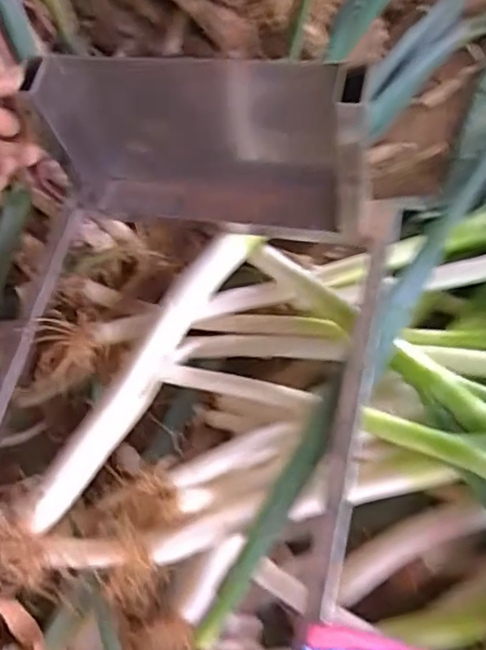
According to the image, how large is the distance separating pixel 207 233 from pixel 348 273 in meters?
0.157

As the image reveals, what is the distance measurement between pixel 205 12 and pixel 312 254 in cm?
29.9

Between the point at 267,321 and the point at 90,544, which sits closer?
the point at 90,544

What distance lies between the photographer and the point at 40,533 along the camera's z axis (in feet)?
1.728

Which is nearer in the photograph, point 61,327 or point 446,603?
point 446,603

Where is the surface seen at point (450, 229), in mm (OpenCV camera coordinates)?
(209, -97, 628)

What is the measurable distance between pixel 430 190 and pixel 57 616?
1.988ft

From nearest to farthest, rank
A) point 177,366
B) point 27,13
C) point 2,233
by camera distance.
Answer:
point 177,366, point 2,233, point 27,13

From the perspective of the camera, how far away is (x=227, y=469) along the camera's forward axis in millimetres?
550

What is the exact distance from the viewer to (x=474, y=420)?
0.517 meters

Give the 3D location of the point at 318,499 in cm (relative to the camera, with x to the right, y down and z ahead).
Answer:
(6.3, 14.6, 51.9)

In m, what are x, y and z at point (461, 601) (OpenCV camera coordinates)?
(0.190, 0.242, 0.551)

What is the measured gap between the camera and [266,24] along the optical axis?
2.107ft

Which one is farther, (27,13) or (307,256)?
(27,13)

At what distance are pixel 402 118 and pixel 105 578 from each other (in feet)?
2.007

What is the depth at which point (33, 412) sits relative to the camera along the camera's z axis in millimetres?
659

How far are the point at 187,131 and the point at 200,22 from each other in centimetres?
12.5

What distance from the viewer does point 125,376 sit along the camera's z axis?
57.2cm

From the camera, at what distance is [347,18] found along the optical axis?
647mm

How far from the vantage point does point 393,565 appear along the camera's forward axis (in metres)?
0.553

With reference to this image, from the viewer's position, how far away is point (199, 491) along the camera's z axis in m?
0.541

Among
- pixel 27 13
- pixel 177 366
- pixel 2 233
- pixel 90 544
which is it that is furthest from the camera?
pixel 27 13

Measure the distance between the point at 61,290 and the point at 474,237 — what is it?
43.2 cm
